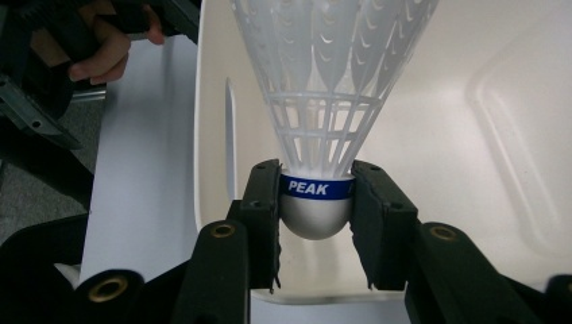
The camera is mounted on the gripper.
[request] How far does point (538, 158) lie from the point of view of this shot in centimetres?
[reply] Maybe 24.6 centimetres.
[request] At what distance from the camera does point (505, 269) appear in centimetres?
[reply] The depth is 22.3 centimetres.
[request] Identify the one closer to the camera: point (18, 53) or point (472, 212).
[reply] That's point (18, 53).
[request] what is the distance from camera to point (99, 89) minus the distance to point (315, 132)
I need it in centimetres.
[reply] by 109.0 centimetres
